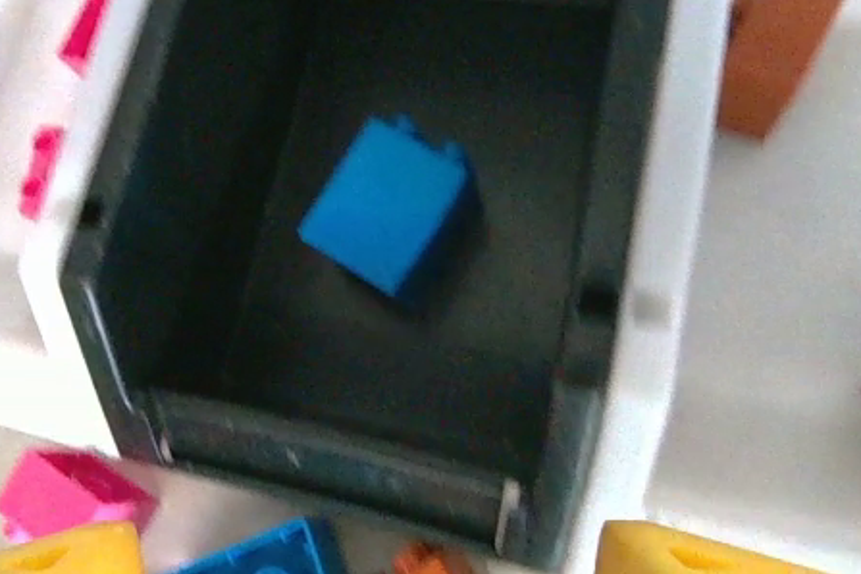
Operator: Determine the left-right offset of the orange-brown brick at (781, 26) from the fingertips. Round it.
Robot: 11cm to the right.
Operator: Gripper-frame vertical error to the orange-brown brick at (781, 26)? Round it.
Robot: 5cm up.
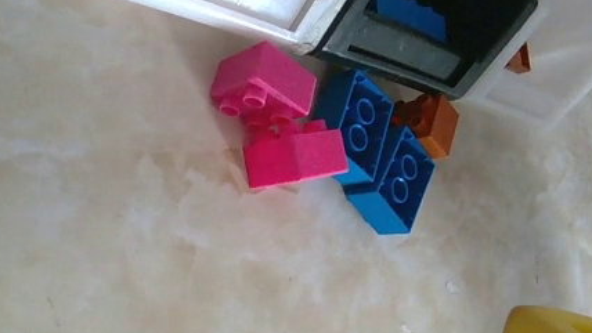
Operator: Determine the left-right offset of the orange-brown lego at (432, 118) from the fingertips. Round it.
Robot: 11cm to the right.
